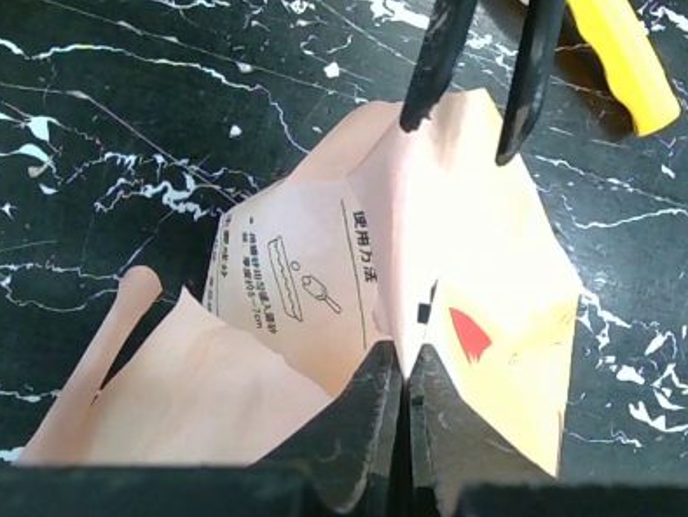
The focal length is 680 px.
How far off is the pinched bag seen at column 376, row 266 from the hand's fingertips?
2.4cm.

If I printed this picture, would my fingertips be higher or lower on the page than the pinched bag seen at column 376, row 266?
Lower.

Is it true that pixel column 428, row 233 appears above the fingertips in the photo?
Yes.

